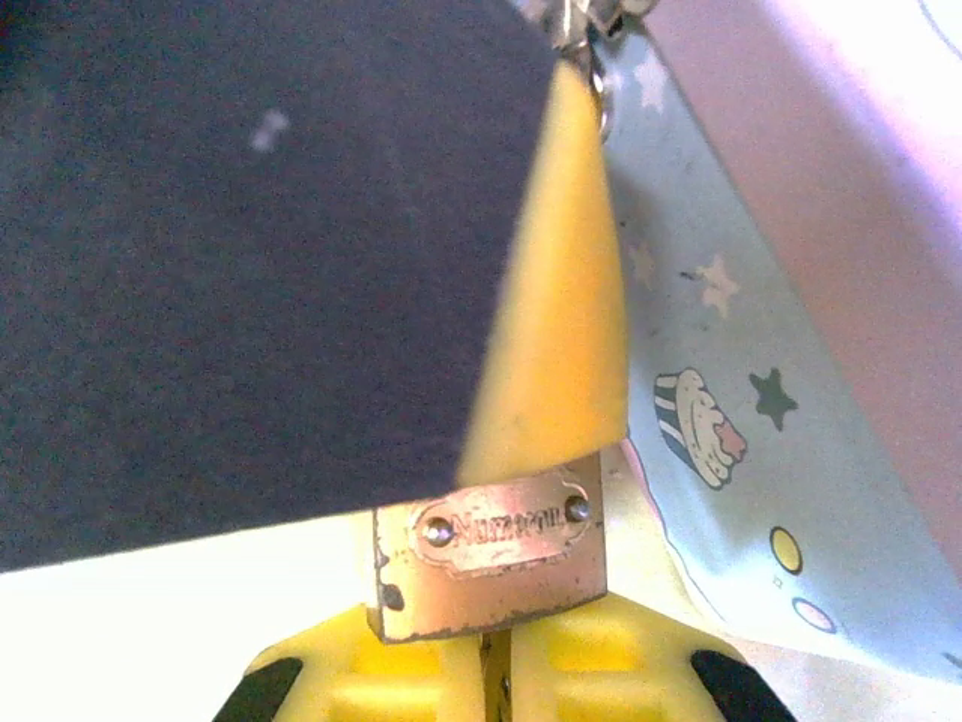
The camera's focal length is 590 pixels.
the padlock near (490,564) lateral offset from jaws: Left by 0.1 cm.
gripper-frame up/down to the padlock near (490,564): Up by 2.5 cm.
